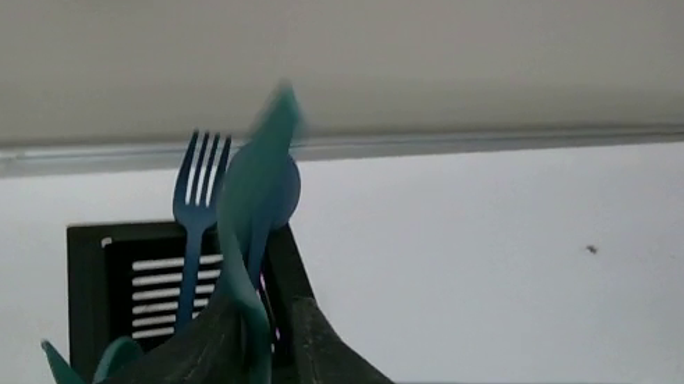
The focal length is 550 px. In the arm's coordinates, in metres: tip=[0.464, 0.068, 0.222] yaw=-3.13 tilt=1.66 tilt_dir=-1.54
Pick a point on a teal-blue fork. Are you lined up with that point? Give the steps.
Teal-blue fork: pixel (201, 177)
Spot straight below the gripper: (264, 309)
Gap right in the image: about -0.027 m
Gap up in the image: about 0.107 m
Image right, in the arm's axes = (cos(yaw), sin(yaw)) = (cos(-3.13), sin(-3.13)) = (-1.000, -0.012)
Image up, in the arm's axes = (-sin(yaw), cos(yaw)) = (0.012, -1.000)
Move = gap right * image right + gap up * image up = -0.027 * (-1.000, -0.012) + 0.107 * (0.012, -1.000) = (0.028, -0.107) m
Goal = tip + move = (0.464, 0.068) + (0.028, -0.107) = (0.492, -0.039) m
Length of the move = sqrt(0.028^2 + (-0.107)^2) = 0.111 m
Lined up (within 0.02 m)? 0.111 >= 0.02, so no
